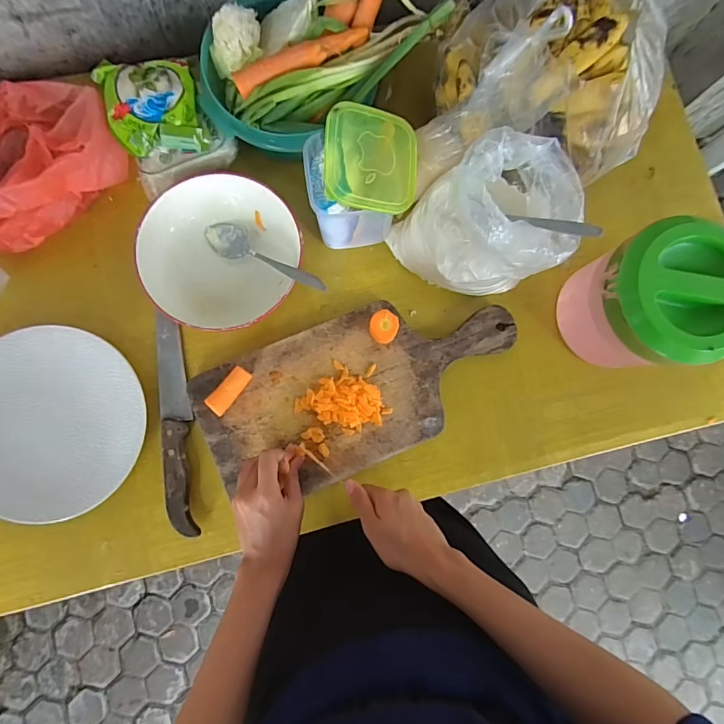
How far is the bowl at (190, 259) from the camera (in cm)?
50.9
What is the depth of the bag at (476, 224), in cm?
46.2
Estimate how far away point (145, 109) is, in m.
0.463
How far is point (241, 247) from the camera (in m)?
0.489
